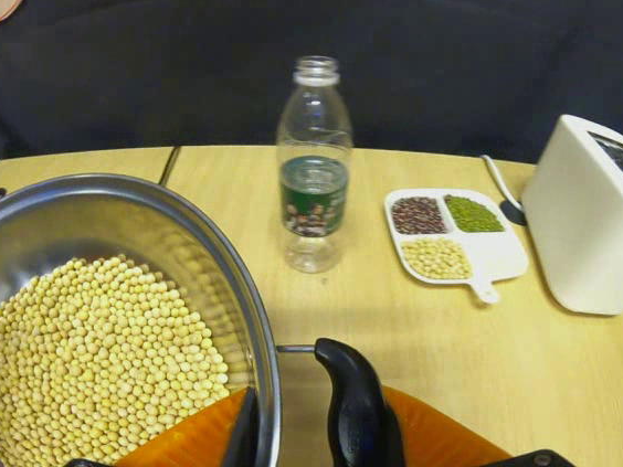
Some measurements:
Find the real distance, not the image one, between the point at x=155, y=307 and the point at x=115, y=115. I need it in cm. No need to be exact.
~52 centimetres
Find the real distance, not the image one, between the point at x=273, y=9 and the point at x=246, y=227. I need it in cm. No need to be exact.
~39 centimetres
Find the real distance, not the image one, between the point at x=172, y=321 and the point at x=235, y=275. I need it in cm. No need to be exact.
~8 centimetres
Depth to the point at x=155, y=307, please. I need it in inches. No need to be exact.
~8 inches
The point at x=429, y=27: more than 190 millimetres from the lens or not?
yes
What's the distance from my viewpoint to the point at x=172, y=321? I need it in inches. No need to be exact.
~8 inches
